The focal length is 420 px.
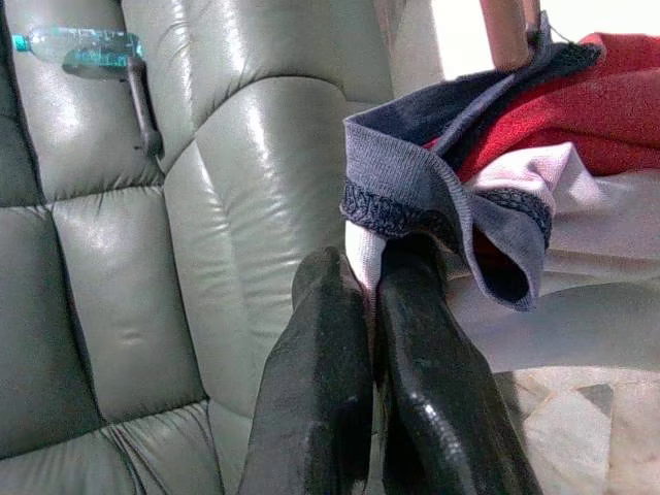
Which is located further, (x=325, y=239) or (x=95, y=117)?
(x=95, y=117)

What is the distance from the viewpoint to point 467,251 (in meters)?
0.077

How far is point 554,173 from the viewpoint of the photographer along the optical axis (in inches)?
3.72

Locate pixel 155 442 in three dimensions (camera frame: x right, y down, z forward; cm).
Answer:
(-39.8, 44.3, 93.4)

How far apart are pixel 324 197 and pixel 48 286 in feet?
2.313

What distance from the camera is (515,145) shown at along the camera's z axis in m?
0.098

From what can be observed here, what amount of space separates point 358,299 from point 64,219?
3.577ft

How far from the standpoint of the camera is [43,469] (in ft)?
2.850

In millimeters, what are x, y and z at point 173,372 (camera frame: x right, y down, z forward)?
(-363, 291, 954)

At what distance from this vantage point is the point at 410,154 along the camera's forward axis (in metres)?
0.072

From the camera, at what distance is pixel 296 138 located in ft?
2.054

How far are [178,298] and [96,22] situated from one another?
26.85 inches

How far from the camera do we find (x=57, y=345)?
0.914 meters

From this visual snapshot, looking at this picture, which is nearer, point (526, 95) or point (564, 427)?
point (526, 95)

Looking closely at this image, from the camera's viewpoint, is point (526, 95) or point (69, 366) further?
point (69, 366)

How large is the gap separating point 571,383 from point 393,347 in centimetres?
83.5

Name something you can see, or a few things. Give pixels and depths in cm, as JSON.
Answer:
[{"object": "collar fabric", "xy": [414, 195], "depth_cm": 7.4}]

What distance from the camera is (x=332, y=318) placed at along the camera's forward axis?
0.214 ft
